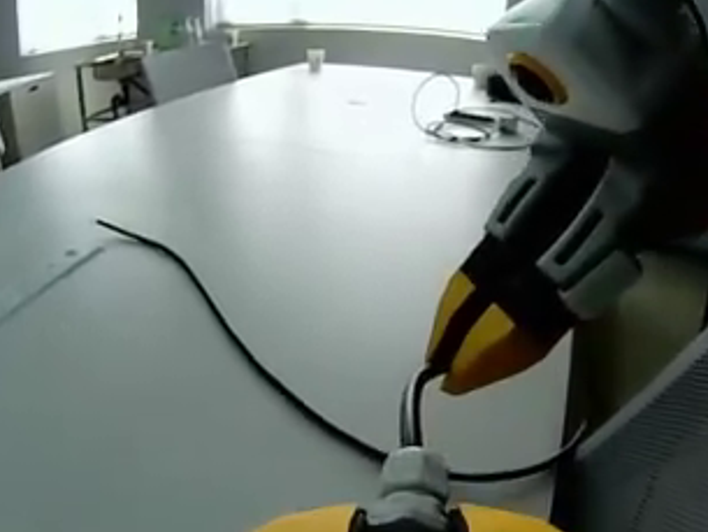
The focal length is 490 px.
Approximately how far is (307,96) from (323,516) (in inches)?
55.66

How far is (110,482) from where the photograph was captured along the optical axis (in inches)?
11.66

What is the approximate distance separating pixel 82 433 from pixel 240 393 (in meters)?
0.138

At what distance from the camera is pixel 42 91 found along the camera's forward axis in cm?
294.7

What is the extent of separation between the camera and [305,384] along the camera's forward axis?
1.280 feet

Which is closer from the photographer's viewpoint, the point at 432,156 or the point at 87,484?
the point at 87,484

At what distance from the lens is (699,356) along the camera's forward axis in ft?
0.734

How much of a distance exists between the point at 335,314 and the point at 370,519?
36.4cm

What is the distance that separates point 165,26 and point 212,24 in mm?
408

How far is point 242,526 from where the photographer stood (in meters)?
0.276

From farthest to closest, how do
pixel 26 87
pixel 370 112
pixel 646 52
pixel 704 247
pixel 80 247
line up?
1. pixel 26 87
2. pixel 704 247
3. pixel 370 112
4. pixel 80 247
5. pixel 646 52

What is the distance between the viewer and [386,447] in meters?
0.333

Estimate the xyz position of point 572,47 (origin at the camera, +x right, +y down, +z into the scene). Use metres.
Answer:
(0.070, -0.074, 0.141)

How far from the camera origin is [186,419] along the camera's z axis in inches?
13.92

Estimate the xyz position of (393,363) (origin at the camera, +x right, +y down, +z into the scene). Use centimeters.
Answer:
(3.3, 8.3, 41.2)

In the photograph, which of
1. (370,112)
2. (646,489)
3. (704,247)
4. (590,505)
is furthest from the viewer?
(704,247)

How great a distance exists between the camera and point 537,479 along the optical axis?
0.300 m

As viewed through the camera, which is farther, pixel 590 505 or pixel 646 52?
pixel 590 505

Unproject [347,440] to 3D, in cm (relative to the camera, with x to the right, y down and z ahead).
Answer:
(-0.7, 12.5, 33.9)

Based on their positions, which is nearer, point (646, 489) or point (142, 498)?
point (646, 489)

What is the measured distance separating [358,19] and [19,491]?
268.8 centimetres

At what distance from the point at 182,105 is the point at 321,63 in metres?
0.731

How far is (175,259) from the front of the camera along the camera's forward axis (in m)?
0.565
